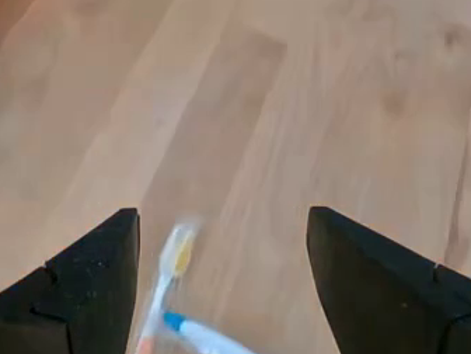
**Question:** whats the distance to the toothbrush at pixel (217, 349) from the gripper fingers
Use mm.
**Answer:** 159

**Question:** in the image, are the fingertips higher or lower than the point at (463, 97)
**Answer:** lower

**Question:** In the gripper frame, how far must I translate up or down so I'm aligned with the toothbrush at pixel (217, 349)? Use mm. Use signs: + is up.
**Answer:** -129

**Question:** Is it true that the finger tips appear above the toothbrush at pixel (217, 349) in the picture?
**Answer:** yes

